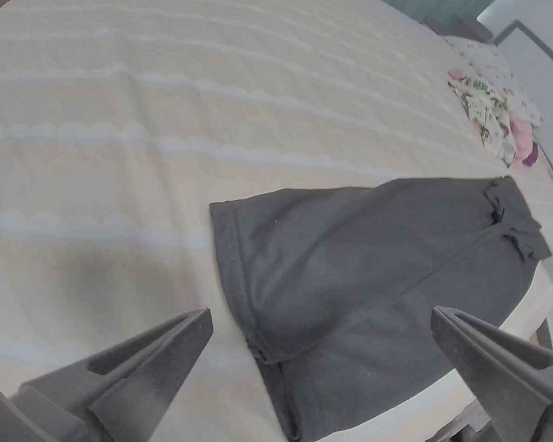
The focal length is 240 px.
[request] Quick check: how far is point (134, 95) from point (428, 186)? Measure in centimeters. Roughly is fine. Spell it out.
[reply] Thirty-three centimetres
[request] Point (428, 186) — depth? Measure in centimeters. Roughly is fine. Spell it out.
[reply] Twenty-six centimetres
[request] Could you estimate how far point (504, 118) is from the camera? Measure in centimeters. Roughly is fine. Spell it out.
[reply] Forty-four centimetres
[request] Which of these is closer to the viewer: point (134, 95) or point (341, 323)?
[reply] Point (341, 323)
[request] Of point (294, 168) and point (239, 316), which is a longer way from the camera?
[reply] Point (294, 168)
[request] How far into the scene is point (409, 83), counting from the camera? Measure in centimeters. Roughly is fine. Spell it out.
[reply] Forty centimetres
